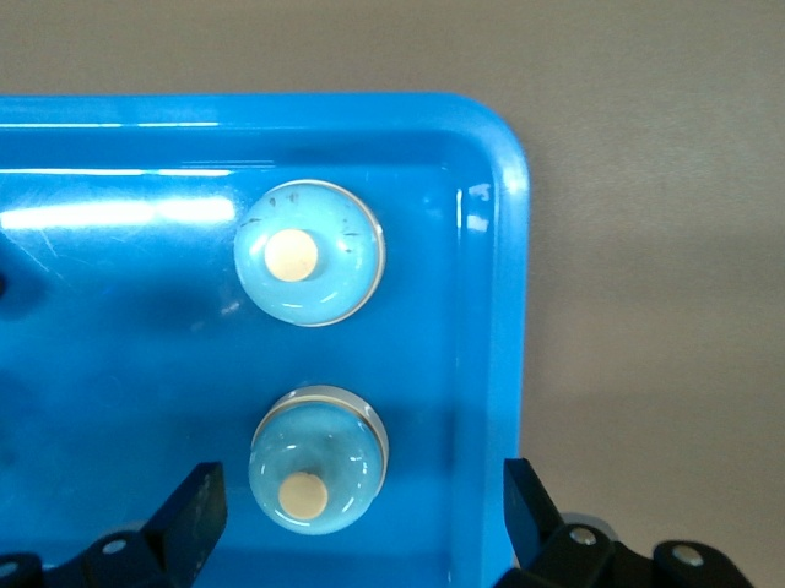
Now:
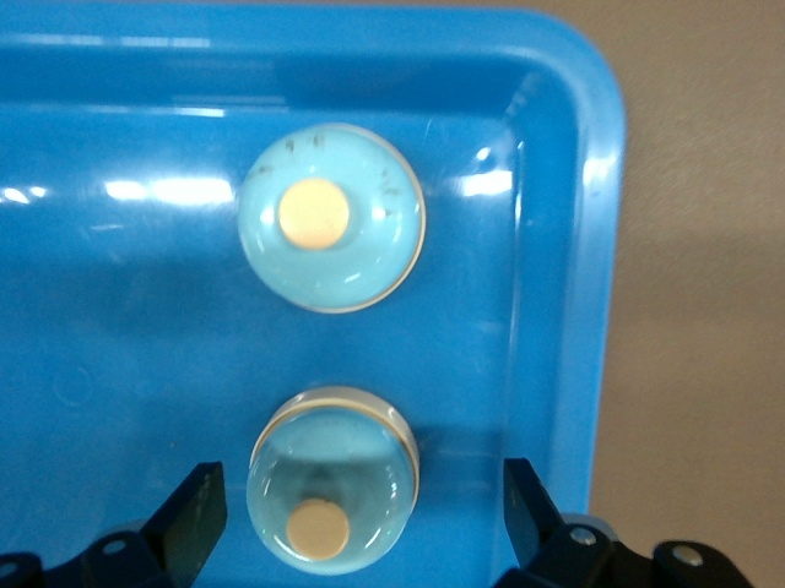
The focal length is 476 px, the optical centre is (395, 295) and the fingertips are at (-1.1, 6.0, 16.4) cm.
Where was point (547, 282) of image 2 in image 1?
[479, 293]
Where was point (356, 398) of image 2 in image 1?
[333, 394]
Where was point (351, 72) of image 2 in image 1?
[320, 141]
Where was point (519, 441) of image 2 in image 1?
[466, 419]
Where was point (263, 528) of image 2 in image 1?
[261, 499]
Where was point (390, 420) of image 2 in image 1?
[361, 411]
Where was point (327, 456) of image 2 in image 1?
[310, 441]
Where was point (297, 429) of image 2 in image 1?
[287, 420]
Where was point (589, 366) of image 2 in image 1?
[512, 358]
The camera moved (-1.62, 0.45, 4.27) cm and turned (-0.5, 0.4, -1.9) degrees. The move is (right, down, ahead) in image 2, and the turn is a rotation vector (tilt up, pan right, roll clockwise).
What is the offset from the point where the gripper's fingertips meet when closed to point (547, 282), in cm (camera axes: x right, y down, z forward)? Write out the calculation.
Same point in image 1: (479, 293)
Lens distortion: small
With the camera's turn undone = (479, 293) rotated by (0.5, -0.4, 1.9) degrees = (476, 292)
Parallax in x = 476 - 547 = -71 px
Pixels from centre = 476 - 395 = 81 px
Depth = (focal length * move right - pixels from centre * move ahead) / parallax = (476 * (-1.62) - 81 * 4.27) / (-71) = (-771.12 - 345.87) / (-71) = -1116.99 / (-71) = 15.7 cm
Right of the camera = (x - centre x) * depth / focal length = (547 - 395) * 15.7 / 476 = 5.0 cm
Down from the camera = (y - centre y) * depth / focal length = (282 - 295) * 15.7 / 476 = -0.4 cm
From the fingertips = (right, down, depth) - fingertips = (5.0, -0.4, 15.7) - (-1.1, 6.0, 16.4) = (6.1, -6.4, -0.7) cm
Is that point where the fingertips would close? no
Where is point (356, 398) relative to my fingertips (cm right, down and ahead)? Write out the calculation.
Same point in image 1: (333, 394)
Lens distortion: small
With the camera's turn undone = (333, 394) rotated by (0.5, -0.4, 1.9) degrees = (327, 388)
Parallax in x = 327 - 356 = -29 px
Pixels from centre = 327 - 395 = -68 px
Depth = (focal length * move right - pixels from centre * move ahead) / parallax = (476 * (-1.62) - (-68) * 4.27) / (-29) = (-771.12 - (-290.36)) / (-29) = -480.76 / (-29) = 16.6 cm
Right of the camera = (x - centre x) * depth / focal length = (356 - 395) * 16.6 / 476 = -1.4 cm
Down from the camera = (y - centre y) * depth / focal length = (398 - 295) * 16.6 / 476 = 3.6 cm
From the fingertips = (right, down, depth) - fingertips = (-1.4, 3.6, 16.6) - (-1.1, 6.0, 16.4) = (-0.3, -2.4, 0.2) cm
Is that point where the fingertips would close? no
